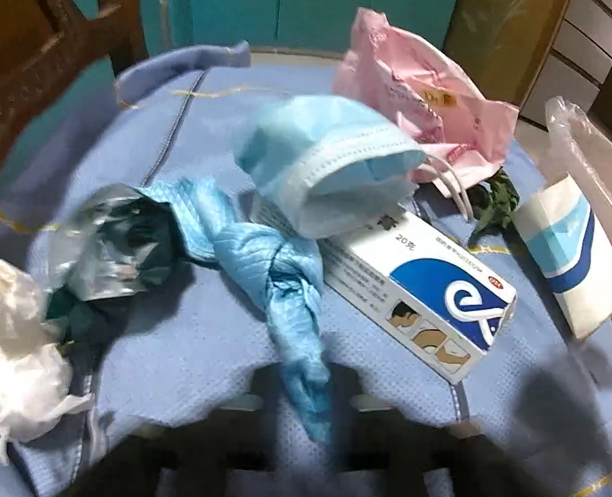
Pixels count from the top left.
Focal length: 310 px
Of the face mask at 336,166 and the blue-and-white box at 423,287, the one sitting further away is the blue-and-white box.
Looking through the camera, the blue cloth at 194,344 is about 125mm away.
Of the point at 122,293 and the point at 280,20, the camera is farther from the point at 280,20.
